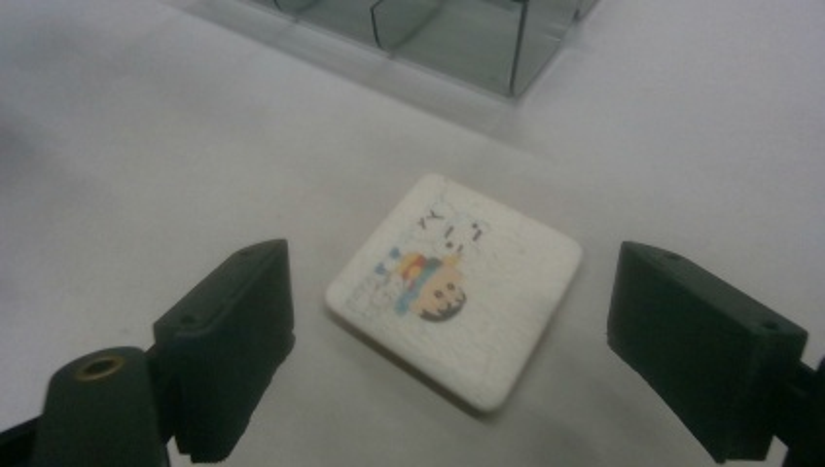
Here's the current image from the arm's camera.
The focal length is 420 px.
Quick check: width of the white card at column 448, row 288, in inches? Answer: 2.3
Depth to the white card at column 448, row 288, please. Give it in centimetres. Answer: 12.6
